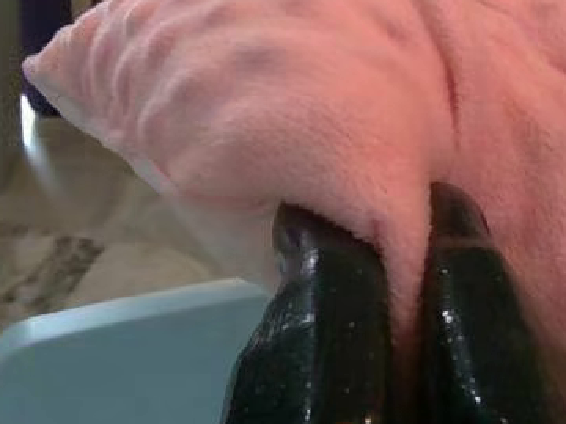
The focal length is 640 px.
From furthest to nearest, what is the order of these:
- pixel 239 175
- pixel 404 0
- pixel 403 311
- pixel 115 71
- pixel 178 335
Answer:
pixel 178 335 > pixel 115 71 > pixel 404 0 > pixel 239 175 > pixel 403 311

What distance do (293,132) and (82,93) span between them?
122 mm

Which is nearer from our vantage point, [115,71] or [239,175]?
[239,175]

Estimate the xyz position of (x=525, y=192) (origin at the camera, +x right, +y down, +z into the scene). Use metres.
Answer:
(0.040, -0.003, 0.101)

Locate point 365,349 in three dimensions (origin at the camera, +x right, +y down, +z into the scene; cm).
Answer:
(0.8, 1.3, 6.3)

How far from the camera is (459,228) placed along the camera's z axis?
80 millimetres

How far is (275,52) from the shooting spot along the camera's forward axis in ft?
0.322

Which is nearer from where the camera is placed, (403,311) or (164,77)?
(403,311)

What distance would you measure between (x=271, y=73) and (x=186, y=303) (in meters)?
0.288

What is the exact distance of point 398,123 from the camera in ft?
0.283

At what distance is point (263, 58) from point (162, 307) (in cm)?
28.9

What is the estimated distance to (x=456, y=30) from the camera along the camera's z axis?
0.376 feet

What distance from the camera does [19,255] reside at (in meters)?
1.345

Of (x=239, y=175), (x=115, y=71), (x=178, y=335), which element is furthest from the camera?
(x=178, y=335)

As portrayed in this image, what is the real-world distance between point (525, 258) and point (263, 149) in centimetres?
4.4

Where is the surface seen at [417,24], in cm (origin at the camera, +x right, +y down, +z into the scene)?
(2.5, -3.5, 11.6)

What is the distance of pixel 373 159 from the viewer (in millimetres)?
79

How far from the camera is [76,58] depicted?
18.9cm

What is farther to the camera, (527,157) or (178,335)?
(178,335)

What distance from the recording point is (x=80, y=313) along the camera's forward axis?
0.370 m

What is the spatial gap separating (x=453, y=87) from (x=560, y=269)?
0.119 feet

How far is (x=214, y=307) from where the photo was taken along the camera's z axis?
0.369 m

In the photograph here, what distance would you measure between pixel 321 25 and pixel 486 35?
0.036 metres
